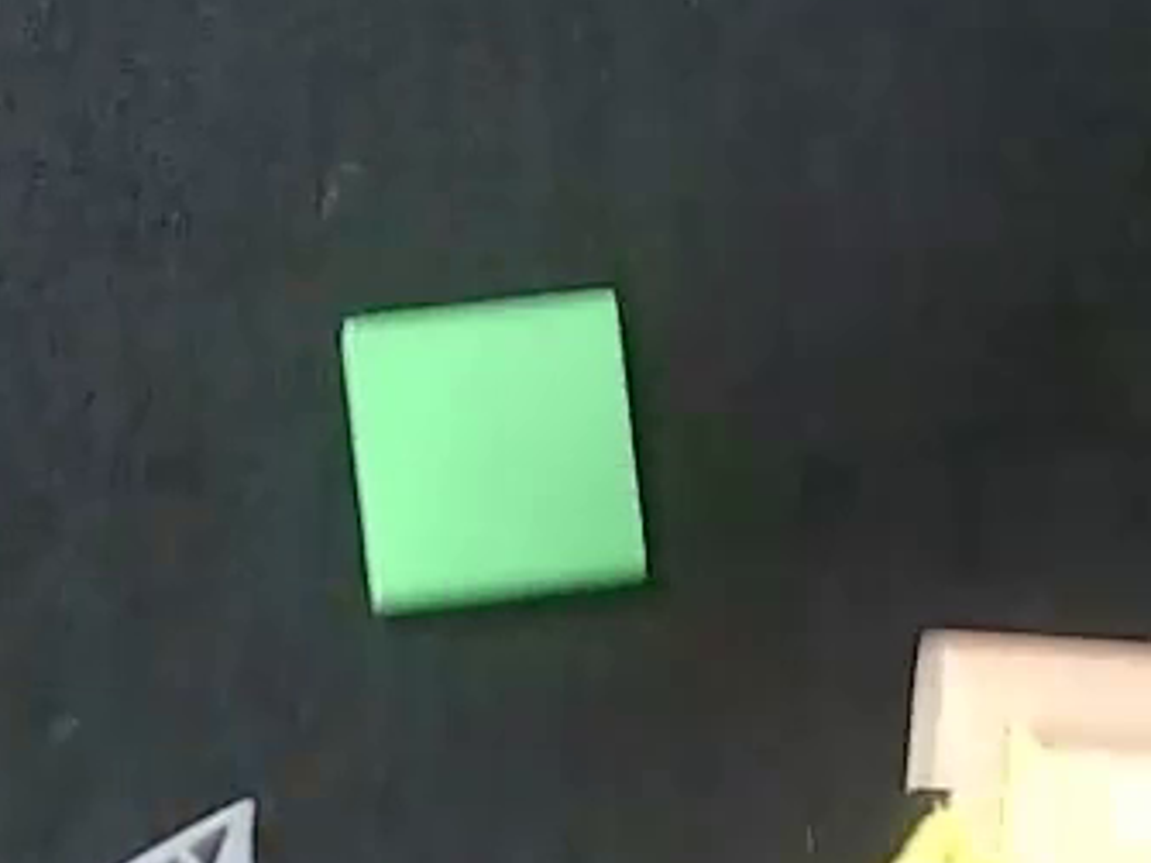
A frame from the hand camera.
the green square distance from viewpoint: 8 inches
